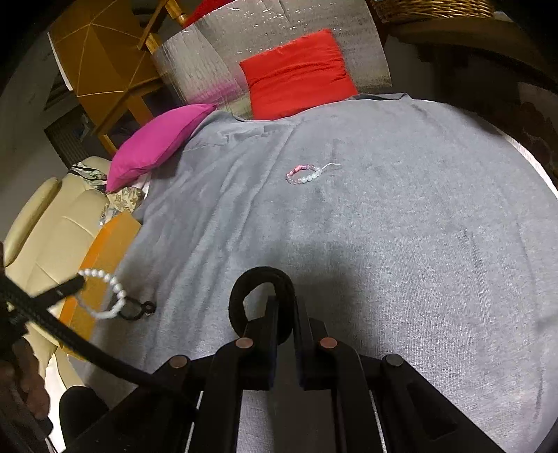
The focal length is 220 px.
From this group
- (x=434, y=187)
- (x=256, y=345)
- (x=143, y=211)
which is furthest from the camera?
(x=143, y=211)

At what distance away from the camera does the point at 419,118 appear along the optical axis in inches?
11.85

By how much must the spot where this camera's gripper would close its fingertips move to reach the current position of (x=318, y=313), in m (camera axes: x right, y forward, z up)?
(0.028, 0.036, -0.018)

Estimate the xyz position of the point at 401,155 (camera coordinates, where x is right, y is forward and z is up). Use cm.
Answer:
(16.8, 25.0, 12.8)

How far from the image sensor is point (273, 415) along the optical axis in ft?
0.407

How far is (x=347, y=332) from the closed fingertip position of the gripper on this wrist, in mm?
59

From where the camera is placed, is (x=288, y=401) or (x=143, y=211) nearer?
(x=288, y=401)

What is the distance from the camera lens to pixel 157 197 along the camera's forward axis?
54.4cm

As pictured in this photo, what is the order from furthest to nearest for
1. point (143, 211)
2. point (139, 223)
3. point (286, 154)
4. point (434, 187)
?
point (143, 211) > point (139, 223) > point (286, 154) > point (434, 187)

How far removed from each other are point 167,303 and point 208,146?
482 mm

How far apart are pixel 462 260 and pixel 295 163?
27.7 centimetres

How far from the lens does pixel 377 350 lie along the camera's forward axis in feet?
0.428

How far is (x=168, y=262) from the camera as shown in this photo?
1.005 ft

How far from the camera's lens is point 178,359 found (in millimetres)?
66

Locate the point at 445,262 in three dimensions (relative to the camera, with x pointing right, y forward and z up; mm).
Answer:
(142, 146, -15)

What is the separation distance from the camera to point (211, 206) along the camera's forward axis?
1.141 ft

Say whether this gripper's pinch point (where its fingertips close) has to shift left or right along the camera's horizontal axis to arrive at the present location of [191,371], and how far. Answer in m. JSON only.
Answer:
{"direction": "left", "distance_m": 0.034}

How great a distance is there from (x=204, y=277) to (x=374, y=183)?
233 millimetres

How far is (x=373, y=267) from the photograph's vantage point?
17.2cm

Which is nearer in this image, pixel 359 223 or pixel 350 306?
pixel 350 306

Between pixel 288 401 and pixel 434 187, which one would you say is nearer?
pixel 288 401

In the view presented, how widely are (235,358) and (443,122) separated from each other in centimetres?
47.0

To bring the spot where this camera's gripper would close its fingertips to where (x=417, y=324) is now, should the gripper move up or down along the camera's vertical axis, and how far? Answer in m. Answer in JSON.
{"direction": "down", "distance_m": 0.022}

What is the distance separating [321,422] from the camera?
0.111 meters

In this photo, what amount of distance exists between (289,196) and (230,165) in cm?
23.6

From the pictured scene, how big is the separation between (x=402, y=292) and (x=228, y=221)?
23.4 centimetres

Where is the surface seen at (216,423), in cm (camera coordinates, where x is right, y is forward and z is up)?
(-1.8, 4.0, -4.7)
